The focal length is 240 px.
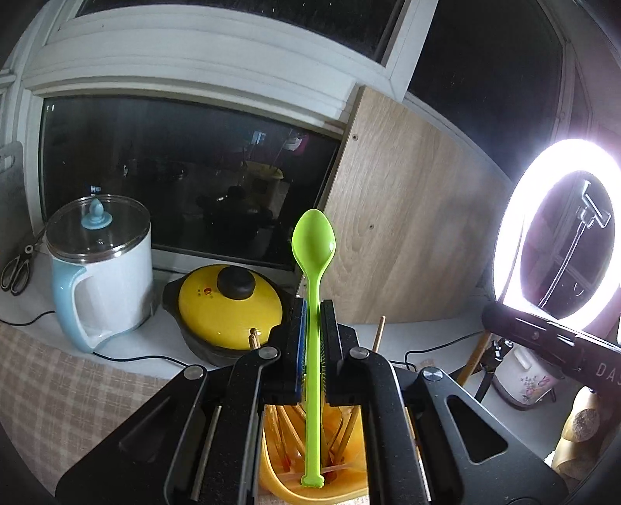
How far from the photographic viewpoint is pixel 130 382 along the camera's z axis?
0.657 feet

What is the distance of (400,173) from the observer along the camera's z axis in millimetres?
352

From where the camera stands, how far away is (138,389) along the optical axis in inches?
7.79

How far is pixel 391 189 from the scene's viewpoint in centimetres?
36.0

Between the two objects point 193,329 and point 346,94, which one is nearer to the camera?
point 193,329

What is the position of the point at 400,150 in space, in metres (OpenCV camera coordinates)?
(0.139, -0.149, 0.335)

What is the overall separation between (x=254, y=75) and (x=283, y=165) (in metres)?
0.17

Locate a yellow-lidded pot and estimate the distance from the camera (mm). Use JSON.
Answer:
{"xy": [229, 307], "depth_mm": 267}

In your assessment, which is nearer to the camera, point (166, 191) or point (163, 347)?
point (163, 347)

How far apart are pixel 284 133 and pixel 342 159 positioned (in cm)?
11.9

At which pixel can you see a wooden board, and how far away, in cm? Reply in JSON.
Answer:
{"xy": [400, 217], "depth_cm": 38.8}

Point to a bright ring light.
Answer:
[559,232]

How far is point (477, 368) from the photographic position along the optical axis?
0.800 feet

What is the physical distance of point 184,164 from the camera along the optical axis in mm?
347

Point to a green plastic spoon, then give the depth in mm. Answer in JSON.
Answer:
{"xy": [313, 307], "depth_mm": 117}

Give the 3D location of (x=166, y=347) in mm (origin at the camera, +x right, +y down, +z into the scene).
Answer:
(-206, 144, 273)

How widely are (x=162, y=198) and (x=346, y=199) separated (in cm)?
32.0

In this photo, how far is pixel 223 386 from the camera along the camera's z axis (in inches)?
2.51

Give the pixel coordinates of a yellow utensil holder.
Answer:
(280, 485)

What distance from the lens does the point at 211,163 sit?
360 millimetres

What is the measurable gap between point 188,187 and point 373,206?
0.32m

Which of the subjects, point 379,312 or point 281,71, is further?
point 379,312
